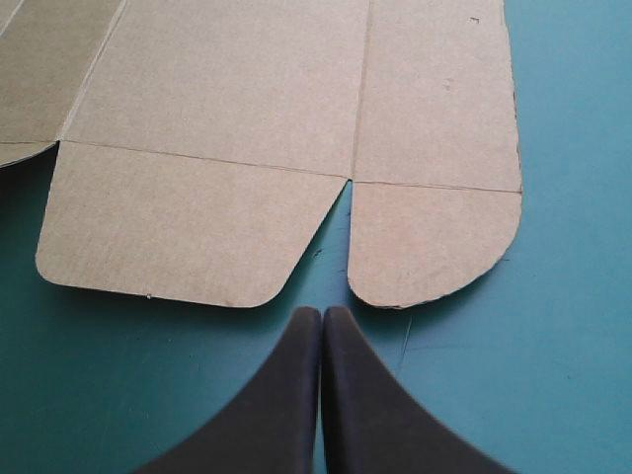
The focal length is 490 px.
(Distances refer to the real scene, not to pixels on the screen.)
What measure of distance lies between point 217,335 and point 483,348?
127 mm

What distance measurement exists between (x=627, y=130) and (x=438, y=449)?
301 millimetres

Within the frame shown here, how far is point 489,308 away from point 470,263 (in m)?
0.024

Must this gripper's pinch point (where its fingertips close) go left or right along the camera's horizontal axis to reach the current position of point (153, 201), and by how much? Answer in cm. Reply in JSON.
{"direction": "left", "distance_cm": 9.0}

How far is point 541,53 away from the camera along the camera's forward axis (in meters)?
0.335

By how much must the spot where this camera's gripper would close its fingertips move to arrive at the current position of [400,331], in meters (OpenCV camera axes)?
(0.040, 0.025, 0.116)

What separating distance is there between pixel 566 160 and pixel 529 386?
13.6 centimetres

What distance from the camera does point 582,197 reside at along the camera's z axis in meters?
0.274

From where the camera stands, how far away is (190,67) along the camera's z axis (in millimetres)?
333

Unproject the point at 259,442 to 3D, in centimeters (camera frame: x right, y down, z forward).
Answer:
(-0.7, 3.0, 6.5)

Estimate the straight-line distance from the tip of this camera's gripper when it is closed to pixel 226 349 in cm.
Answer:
12.2

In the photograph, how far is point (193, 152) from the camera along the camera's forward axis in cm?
28.7

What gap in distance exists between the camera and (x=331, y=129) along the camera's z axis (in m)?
0.300

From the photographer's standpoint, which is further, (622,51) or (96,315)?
(622,51)

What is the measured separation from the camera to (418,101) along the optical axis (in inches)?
12.22

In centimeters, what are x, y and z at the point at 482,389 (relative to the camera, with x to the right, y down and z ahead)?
(7.6, 8.0, 22.3)

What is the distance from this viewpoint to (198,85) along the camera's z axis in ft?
1.065

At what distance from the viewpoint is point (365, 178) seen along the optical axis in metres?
0.281

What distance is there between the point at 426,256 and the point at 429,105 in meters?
0.107

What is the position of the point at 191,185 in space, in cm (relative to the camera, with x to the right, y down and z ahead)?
(-7.0, -1.6, 27.4)

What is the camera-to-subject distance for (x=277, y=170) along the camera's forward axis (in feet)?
0.917

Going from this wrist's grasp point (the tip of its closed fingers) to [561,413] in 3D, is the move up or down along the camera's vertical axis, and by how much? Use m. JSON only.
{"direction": "down", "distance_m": 0.056}

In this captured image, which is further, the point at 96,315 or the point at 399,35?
the point at 399,35
